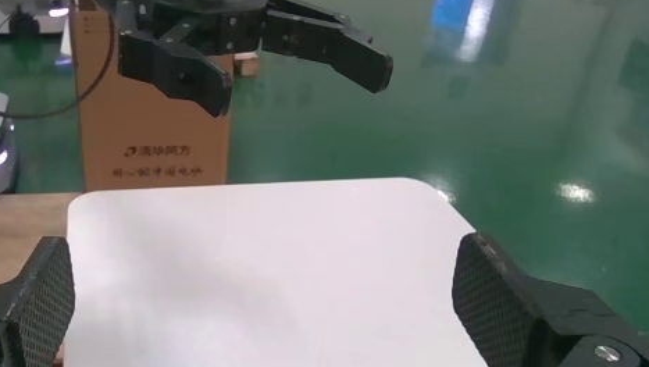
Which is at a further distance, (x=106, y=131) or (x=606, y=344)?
(x=106, y=131)

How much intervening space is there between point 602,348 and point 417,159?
279.4cm

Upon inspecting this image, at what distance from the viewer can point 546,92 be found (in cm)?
373.2

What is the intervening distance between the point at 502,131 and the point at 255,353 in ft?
9.102

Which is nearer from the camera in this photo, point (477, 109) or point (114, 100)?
point (114, 100)

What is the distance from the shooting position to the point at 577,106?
3.596 metres

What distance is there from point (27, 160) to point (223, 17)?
2.437 metres

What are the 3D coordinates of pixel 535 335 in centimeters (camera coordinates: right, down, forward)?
(3.9, 2.9, 11.8)

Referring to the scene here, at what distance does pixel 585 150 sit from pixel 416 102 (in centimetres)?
87.1

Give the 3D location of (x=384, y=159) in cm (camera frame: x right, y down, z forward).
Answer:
(25.8, -10.7, 284.5)

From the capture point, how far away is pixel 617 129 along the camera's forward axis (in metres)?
3.361

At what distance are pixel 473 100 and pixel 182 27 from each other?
3322 millimetres

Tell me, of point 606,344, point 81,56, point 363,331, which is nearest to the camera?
point 606,344

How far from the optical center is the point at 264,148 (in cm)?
283.3

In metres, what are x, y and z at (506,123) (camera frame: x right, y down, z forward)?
(0.915, -0.304, 3.314)

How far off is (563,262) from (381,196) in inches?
61.00

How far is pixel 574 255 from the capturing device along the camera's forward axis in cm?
233.4

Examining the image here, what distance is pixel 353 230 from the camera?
878 millimetres

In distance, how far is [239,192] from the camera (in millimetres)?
937

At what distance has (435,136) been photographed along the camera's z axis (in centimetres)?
308.7

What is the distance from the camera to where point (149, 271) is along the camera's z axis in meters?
0.745

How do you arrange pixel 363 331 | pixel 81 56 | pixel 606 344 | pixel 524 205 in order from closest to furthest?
pixel 606 344 → pixel 363 331 → pixel 81 56 → pixel 524 205

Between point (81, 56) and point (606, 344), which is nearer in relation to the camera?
point (606, 344)
